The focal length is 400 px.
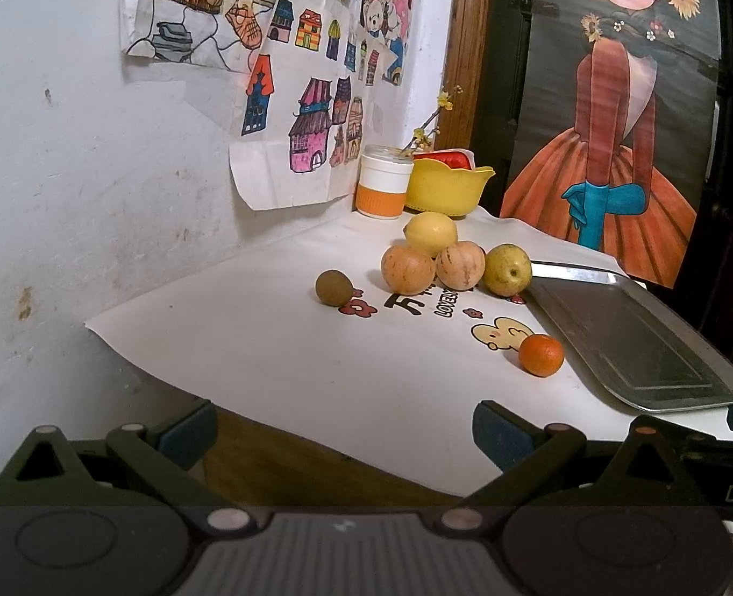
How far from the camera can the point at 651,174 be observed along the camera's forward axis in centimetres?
85.9

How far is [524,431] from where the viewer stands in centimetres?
10.4

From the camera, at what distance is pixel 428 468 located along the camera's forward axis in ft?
0.570

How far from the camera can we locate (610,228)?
95.3cm

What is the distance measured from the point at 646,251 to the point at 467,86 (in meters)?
0.692

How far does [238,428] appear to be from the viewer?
0.602 feet

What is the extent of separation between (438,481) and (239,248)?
0.974ft

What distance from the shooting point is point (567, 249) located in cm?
67.8

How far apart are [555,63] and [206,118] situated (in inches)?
38.14

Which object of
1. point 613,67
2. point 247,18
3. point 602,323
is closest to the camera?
point 247,18

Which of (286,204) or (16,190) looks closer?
(16,190)

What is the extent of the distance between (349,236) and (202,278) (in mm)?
237

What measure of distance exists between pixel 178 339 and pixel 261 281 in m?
0.113

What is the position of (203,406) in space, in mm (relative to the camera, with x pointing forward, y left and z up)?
(116, 52, -35)

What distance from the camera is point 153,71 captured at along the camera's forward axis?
21.4cm

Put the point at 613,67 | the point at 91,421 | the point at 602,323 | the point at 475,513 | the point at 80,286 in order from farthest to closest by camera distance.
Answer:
1. the point at 613,67
2. the point at 602,323
3. the point at 91,421
4. the point at 80,286
5. the point at 475,513

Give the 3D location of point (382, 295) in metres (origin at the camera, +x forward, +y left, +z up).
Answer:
(0.350, -0.014, 0.002)

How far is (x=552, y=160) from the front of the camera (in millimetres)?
943

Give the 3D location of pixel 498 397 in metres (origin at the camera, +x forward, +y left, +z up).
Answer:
(0.234, -0.083, -0.061)

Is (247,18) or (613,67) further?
(613,67)

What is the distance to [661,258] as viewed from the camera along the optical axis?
3.048 ft

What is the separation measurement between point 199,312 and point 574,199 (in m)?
1.019

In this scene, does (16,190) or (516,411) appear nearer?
(16,190)
